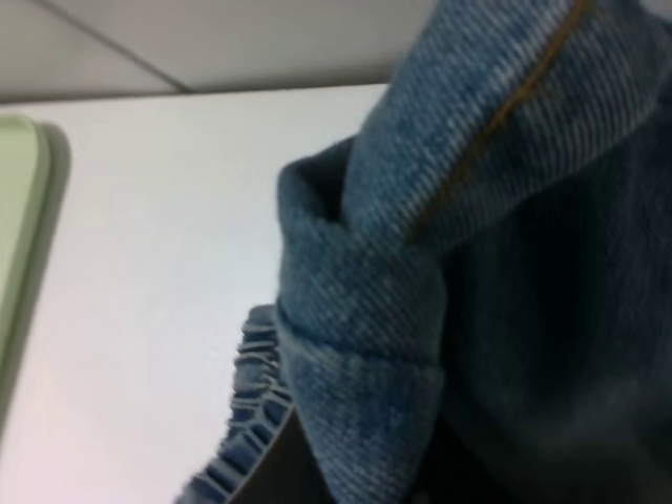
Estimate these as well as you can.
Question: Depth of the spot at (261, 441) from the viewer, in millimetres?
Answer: 223 millimetres.

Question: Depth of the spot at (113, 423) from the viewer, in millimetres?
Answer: 303 millimetres.

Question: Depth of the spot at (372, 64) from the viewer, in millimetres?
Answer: 277 millimetres.

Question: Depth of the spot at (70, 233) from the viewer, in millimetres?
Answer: 350 millimetres.

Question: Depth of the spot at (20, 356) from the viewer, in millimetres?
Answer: 343 millimetres.

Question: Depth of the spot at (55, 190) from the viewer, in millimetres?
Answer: 365 millimetres.

